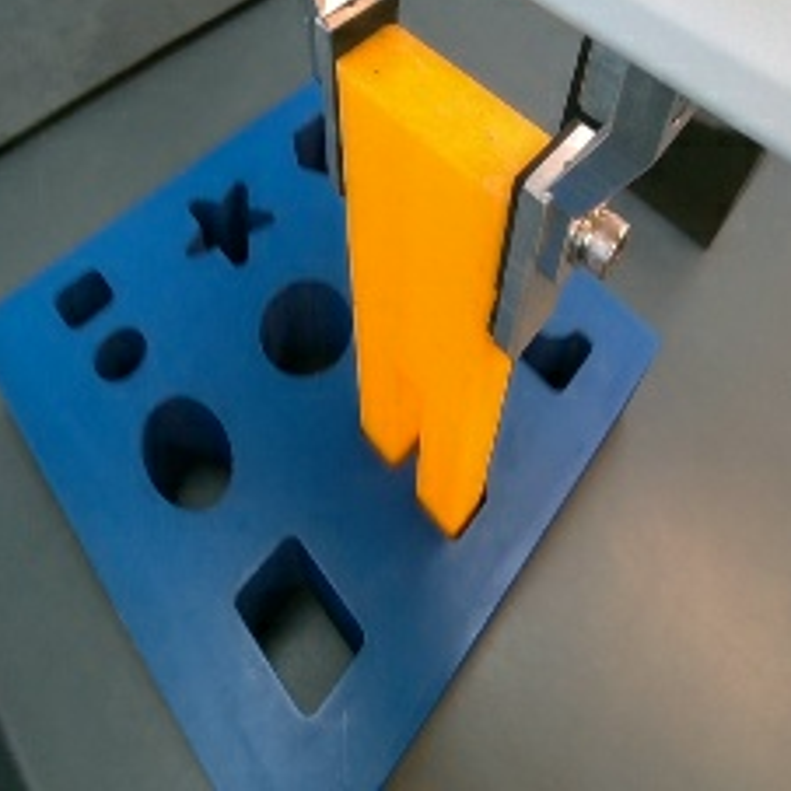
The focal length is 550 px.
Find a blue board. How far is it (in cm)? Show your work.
Position in the image: (201, 348)
Opposite edges: (36, 280), (497, 598)
Apparent size = sqrt((497 - 36)^2 + (598 - 280)^2) = 560 px
Real size ≈ 23.0 cm
Depth = focal length * real size / apparent size = 550 * 23.0 / 560 = 22.6 cm
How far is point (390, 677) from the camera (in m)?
0.184
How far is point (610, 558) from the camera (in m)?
0.255
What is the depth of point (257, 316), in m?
0.249
